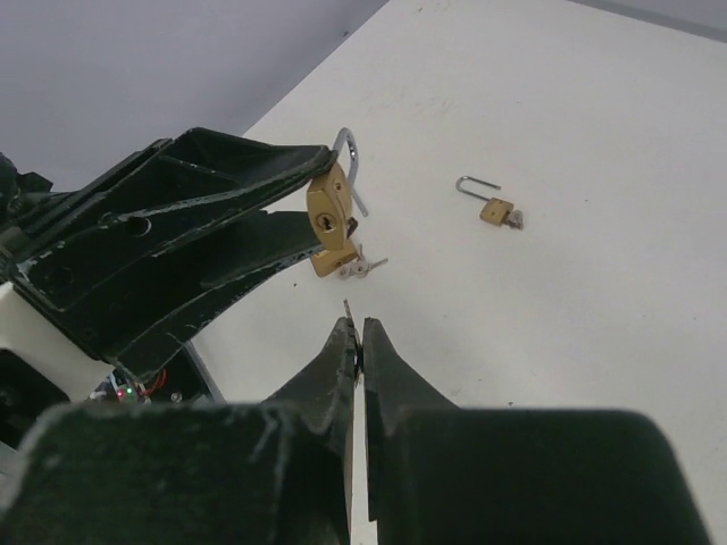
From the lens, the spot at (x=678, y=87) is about 0.50 meters away.
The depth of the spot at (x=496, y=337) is 0.45 meters.
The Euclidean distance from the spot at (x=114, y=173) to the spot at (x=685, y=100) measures 0.57 meters.
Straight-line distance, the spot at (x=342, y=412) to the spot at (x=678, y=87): 0.60 meters.
